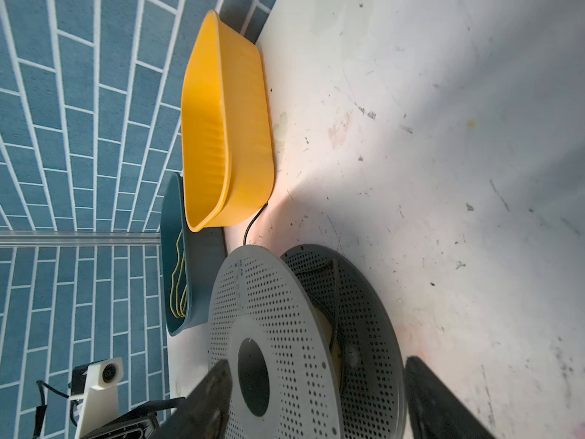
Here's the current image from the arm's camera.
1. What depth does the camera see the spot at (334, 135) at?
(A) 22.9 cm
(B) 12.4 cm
(A) 22.9 cm
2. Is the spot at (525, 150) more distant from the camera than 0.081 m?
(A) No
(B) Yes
(B) Yes
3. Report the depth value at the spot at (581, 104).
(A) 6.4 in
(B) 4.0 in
(B) 4.0 in
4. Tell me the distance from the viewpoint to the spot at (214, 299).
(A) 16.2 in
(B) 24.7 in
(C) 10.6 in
(C) 10.6 in
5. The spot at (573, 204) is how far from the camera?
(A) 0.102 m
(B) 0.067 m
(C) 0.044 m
(A) 0.102 m
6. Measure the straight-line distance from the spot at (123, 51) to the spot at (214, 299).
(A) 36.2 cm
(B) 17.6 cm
(A) 36.2 cm
